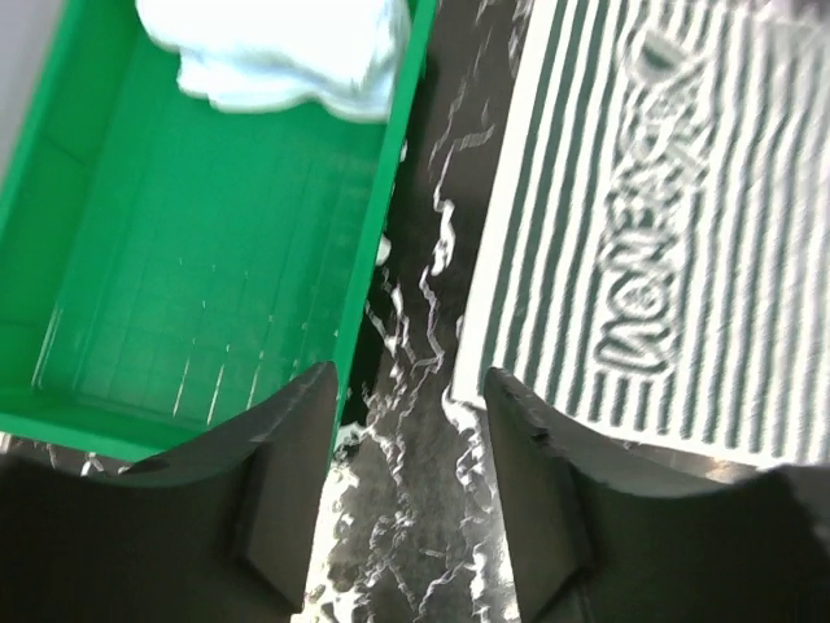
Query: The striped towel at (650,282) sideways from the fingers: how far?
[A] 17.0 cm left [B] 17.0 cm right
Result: [B] 17.0 cm right
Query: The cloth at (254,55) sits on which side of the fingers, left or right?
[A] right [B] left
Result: [B] left
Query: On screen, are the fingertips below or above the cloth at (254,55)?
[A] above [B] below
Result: [B] below
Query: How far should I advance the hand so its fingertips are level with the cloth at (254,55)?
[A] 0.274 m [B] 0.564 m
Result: [A] 0.274 m
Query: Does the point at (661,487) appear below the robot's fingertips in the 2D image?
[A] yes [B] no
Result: [A] yes
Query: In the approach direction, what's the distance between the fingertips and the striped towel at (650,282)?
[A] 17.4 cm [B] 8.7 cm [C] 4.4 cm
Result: [A] 17.4 cm
